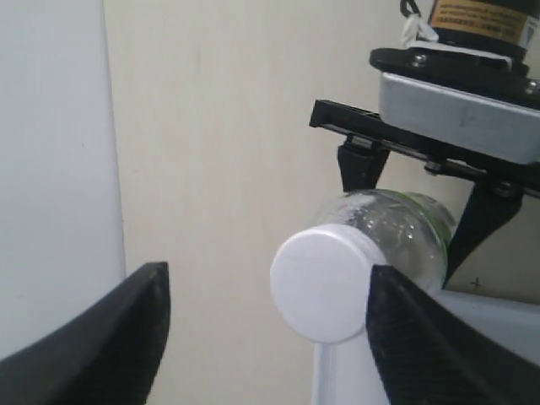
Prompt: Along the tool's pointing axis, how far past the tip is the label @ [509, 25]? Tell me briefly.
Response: 123 mm ahead.

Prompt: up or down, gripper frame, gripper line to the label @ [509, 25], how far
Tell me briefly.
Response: Looks like 72 mm up.

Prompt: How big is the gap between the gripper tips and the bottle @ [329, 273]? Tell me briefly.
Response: About 27 mm from the bottle @ [329, 273].

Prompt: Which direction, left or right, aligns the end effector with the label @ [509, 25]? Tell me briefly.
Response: The label @ [509, 25]? right.

